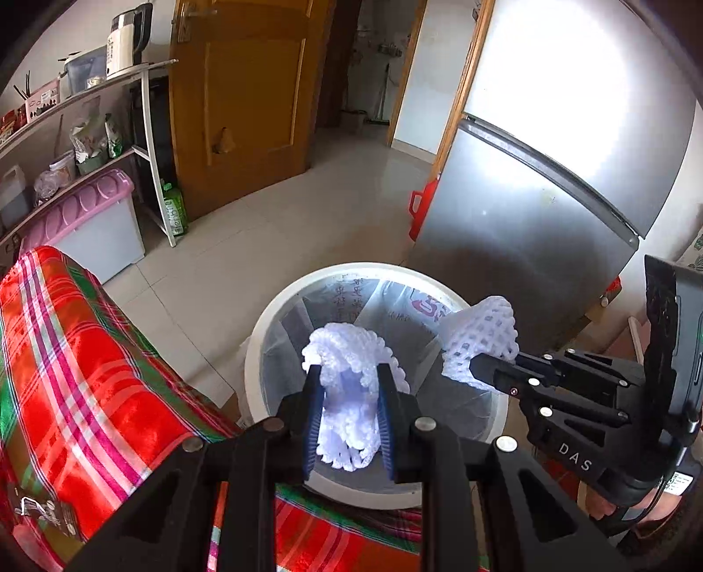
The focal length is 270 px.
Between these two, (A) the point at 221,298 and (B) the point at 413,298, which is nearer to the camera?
(B) the point at 413,298

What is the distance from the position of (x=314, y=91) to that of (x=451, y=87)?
1.23 m

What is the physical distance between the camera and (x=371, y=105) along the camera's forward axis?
104.01 inches

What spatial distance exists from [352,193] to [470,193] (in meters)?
0.97

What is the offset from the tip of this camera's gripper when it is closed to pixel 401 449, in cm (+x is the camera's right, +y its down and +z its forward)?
(1.6, 0.8, -6.1)

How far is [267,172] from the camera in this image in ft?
3.98

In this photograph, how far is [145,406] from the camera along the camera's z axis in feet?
0.40

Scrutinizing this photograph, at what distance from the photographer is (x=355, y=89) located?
2.29 meters

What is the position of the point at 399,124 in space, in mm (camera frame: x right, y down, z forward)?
(445, -1552, 1960)

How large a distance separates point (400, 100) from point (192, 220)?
1.93 metres

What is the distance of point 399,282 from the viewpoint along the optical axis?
299 millimetres

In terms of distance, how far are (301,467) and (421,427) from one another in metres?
0.04

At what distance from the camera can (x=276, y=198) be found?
1.22 metres

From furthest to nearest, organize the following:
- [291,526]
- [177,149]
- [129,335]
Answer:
[177,149] > [129,335] > [291,526]

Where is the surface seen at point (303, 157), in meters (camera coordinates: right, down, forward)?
(-0.250, -0.809, 1.346)

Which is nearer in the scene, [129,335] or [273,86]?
[129,335]

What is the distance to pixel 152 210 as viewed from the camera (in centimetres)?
90.6

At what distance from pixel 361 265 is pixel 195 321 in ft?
2.16

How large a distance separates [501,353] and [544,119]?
0.48 metres

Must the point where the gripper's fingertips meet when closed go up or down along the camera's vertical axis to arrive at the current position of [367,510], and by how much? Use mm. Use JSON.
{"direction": "down", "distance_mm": 135}

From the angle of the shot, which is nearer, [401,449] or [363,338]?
[401,449]

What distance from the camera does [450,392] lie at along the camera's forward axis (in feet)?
0.98

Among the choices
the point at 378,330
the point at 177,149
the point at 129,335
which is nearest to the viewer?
the point at 129,335

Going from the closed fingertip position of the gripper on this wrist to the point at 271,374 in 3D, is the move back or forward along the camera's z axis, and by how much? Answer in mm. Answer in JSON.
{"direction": "forward", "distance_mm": 103}

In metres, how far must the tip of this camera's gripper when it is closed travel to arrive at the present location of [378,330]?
0.21

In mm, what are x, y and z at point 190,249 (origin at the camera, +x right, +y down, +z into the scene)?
(-615, -207, 911)

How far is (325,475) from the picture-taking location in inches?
6.19
